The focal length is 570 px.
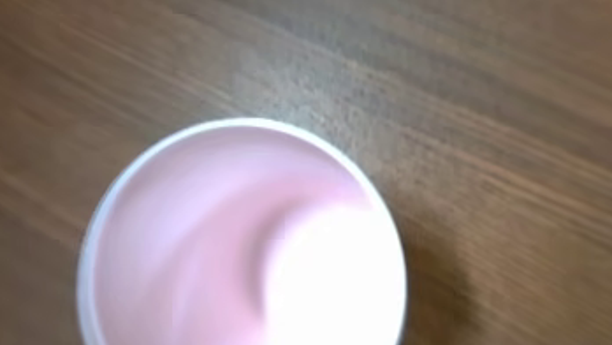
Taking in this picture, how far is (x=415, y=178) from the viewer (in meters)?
0.210

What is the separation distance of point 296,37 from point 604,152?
123 mm

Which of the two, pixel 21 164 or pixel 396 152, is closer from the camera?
pixel 396 152

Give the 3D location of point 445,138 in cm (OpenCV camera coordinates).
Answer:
(5.2, -1.3, 20.9)

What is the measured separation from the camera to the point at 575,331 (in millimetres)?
191

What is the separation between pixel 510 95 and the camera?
20.6 centimetres

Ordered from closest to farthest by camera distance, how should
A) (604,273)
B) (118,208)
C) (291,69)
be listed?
(118,208) → (604,273) → (291,69)

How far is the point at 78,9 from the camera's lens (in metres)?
0.247

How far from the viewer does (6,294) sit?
0.241m

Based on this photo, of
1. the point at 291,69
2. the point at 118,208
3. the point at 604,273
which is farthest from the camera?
the point at 291,69

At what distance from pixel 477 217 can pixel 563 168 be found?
1.44 inches

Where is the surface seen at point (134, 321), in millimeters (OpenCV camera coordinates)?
(-41, 37, 145)

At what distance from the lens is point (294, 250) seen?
21.5 centimetres

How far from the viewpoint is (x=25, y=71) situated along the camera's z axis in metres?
0.249

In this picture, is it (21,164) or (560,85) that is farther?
(21,164)

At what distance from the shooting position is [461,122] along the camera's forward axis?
20.9 centimetres

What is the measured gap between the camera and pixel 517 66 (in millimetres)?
206

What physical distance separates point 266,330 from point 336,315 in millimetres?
26

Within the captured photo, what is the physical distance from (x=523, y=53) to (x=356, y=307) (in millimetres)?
112

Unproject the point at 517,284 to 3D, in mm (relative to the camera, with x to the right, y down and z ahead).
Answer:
(77, 41, 197)

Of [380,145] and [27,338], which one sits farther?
[27,338]

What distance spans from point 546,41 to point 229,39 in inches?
4.74

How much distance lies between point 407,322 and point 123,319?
0.103 m
